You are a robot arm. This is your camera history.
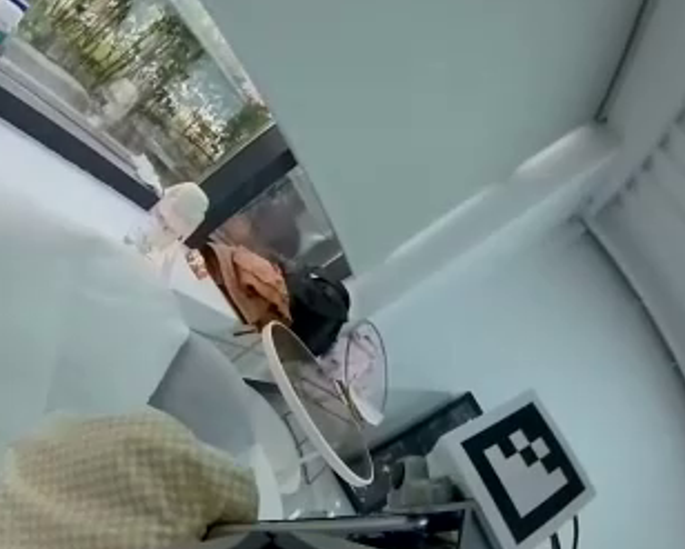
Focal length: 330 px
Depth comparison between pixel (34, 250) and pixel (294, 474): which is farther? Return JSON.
{"value": "pixel (294, 474)"}
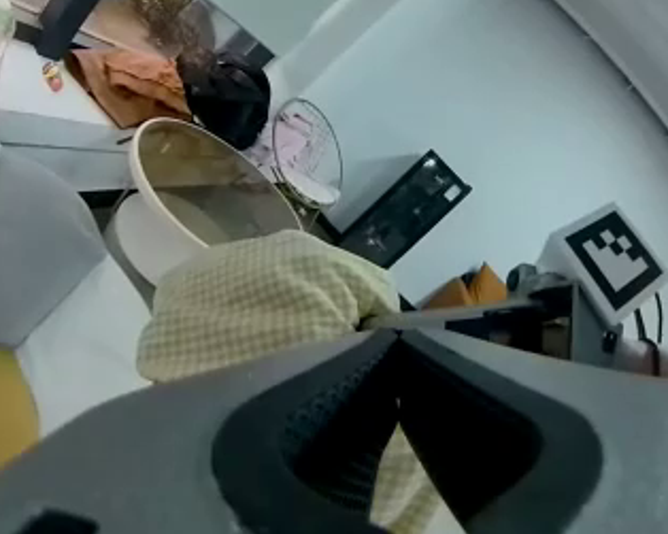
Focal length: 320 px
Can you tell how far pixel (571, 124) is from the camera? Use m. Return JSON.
{"value_m": 1.897}
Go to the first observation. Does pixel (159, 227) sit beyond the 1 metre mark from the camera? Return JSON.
{"value": false}
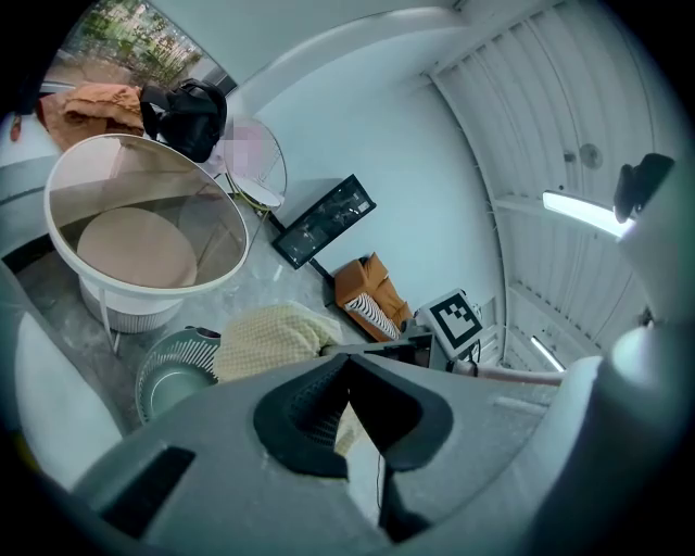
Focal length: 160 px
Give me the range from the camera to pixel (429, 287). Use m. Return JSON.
{"value_m": 2.496}
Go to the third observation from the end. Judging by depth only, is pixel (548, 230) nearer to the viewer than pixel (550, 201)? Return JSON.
{"value": false}
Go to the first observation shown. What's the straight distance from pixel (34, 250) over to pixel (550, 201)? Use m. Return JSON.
{"value_m": 2.241}
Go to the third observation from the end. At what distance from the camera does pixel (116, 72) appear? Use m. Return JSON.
{"value_m": 0.798}
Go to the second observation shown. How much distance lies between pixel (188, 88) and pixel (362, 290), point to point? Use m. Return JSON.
{"value_m": 1.148}
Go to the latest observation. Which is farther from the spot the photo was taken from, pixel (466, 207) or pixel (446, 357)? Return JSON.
{"value": "pixel (466, 207)"}
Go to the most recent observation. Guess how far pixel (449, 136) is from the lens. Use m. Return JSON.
{"value_m": 1.566}
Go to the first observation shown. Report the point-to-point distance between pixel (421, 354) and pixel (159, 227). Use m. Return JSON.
{"value_m": 2.354}
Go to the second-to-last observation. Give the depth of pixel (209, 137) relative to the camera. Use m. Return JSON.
{"value_m": 1.083}
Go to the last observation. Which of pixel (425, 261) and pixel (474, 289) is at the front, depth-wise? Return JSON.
{"value": "pixel (425, 261)"}
